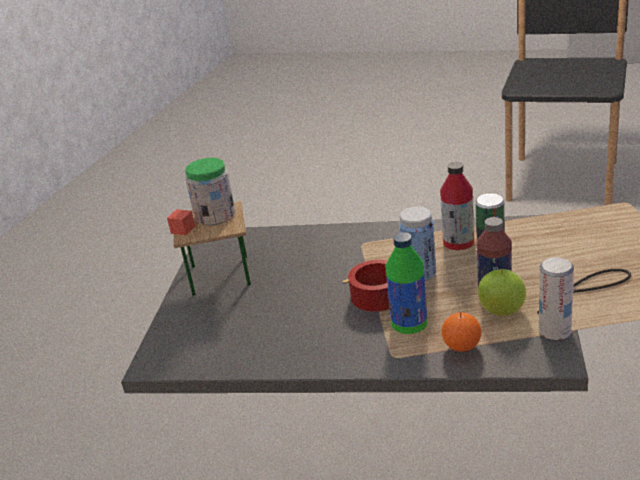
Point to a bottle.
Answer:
[493,249]

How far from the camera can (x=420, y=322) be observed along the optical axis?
1391 millimetres

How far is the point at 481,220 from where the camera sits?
1.497 m

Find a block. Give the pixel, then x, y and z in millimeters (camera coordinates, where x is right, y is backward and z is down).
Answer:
(181, 222), at (-262, -1528, -33)

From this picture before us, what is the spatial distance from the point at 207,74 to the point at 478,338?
4176 mm

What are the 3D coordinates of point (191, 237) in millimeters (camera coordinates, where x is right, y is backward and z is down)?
(-244, -1532, -5)

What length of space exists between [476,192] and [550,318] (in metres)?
2.113

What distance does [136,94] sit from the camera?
447.7 centimetres

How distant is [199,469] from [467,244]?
1069mm

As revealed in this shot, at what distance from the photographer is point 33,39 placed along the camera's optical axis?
3682 mm

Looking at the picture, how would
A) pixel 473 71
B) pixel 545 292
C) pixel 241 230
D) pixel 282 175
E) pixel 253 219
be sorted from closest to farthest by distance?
pixel 545 292, pixel 241 230, pixel 253 219, pixel 282 175, pixel 473 71

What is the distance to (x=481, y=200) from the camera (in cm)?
149.6

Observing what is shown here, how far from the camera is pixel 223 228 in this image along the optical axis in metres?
1.547

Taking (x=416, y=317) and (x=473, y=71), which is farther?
(x=473, y=71)

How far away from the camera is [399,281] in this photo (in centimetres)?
134.5

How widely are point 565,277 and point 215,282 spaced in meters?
0.692

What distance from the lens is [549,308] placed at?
130.1 cm

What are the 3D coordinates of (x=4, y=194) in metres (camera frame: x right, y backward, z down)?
(-1.397, -3.579, -0.201)

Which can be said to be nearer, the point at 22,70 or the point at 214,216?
the point at 214,216
